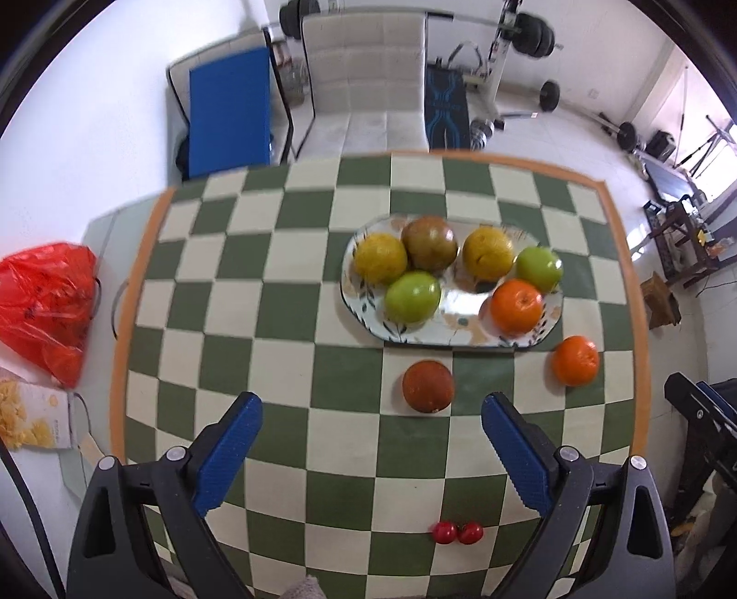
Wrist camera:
Between the spot at (x=320, y=433) and the spot at (x=521, y=213), the lens is nearest to the spot at (x=320, y=433).
From the lens, the spot at (x=289, y=238) is about 365mm away.
distance from the spot at (x=289, y=238) to the spot at (x=444, y=231) is roughly 207mm
Seen from the camera, of the spot at (x=254, y=177) and the spot at (x=442, y=403) the further one is the spot at (x=254, y=177).
Relative to the camera, the spot at (x=444, y=231) sits at a depth of 285mm.
The depth of the spot at (x=223, y=407) is 307mm.
The estimated distance from the spot at (x=254, y=177) to the spot at (x=320, y=433) is 399mm.
